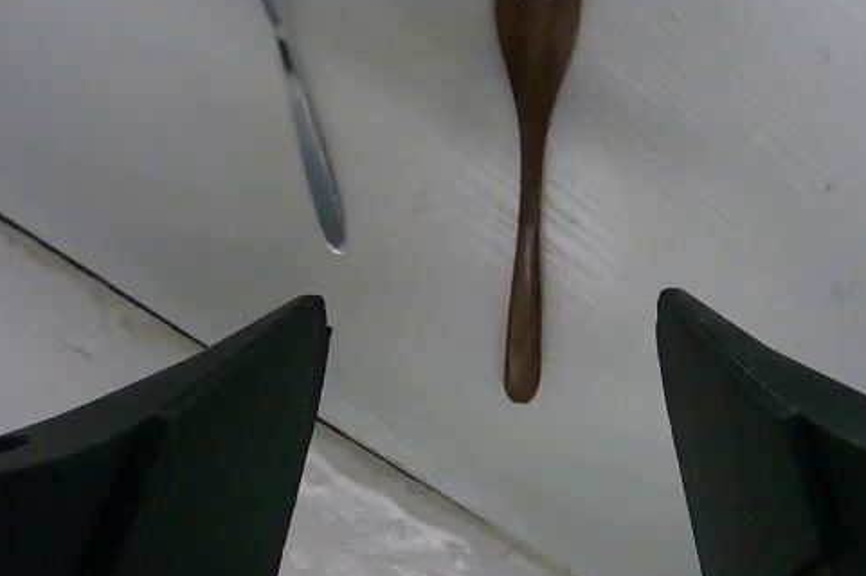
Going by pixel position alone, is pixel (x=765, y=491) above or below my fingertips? Below
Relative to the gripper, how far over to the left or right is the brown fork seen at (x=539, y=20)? 1.2 cm to the right
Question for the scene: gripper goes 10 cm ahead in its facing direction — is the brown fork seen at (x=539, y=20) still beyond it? Nope
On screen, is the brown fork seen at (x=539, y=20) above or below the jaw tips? Above
